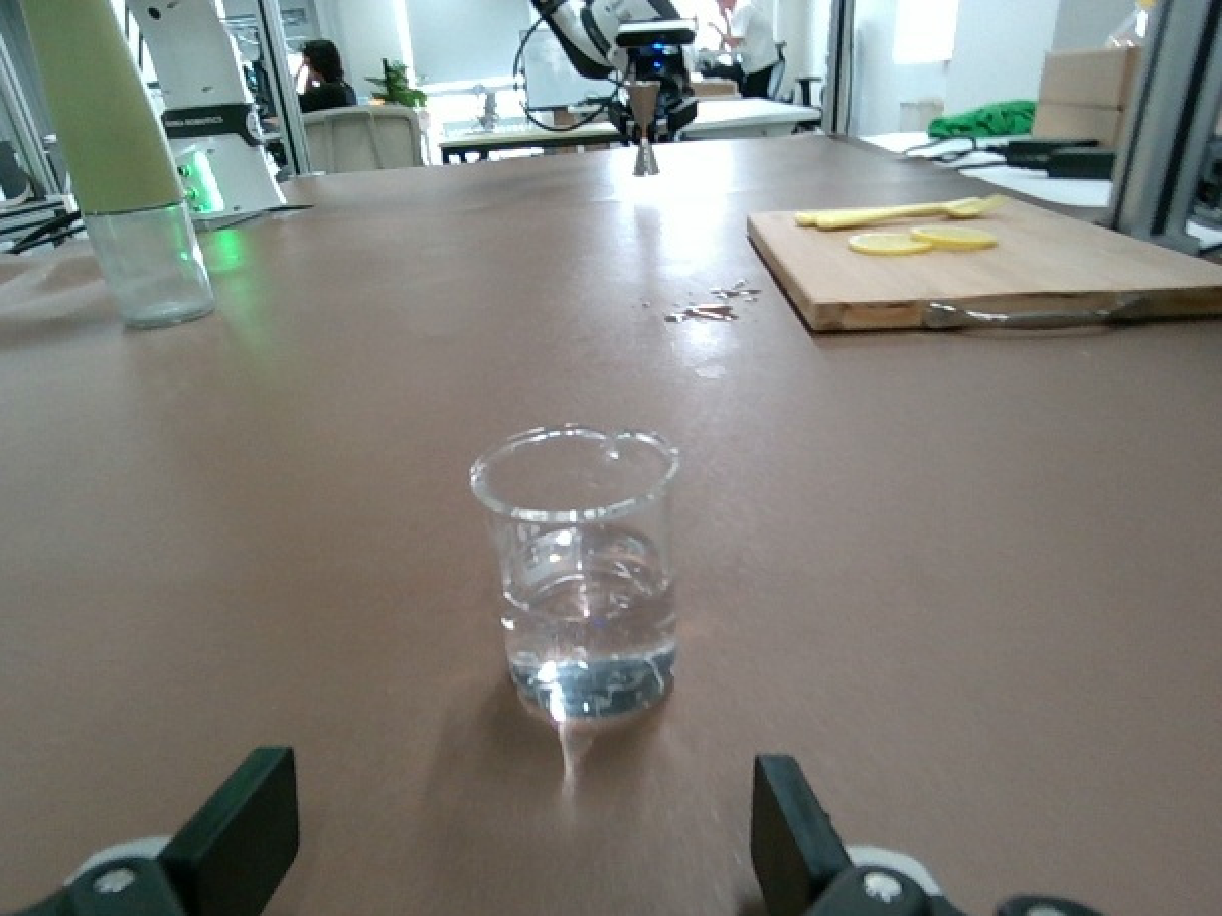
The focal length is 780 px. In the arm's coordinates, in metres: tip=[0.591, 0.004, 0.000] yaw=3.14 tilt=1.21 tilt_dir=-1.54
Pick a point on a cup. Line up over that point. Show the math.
Cup: pixel (584, 649)
Spot straight below the gripper: (536, 800)
Gap right in the picture ≈ 0.011 m
Gap up in the picture ≈ 0.041 m
Picture right, in the arm's axes = (cos(yaw), sin(yaw)) = (cos(3.14), sin(3.14)) = (-1.000, 0.002)
Picture up, in the arm's axes = (-sin(yaw), cos(yaw)) = (-0.002, -1.000)
Move = gap right · picture right + gap up · picture up = 0.011 · (-1.000, 0.002) + 0.041 · (-0.002, -1.000) = (-0.011, -0.041) m
Target = tip + move = (0.591, 0.004) + (-0.011, -0.041) = (0.580, -0.037) m
Length of the move = √((-0.011)² + (-0.041)²) = 0.042 m
Lined up before the move (within 0.02 m)? 0.042 ≥ 0.02, so no
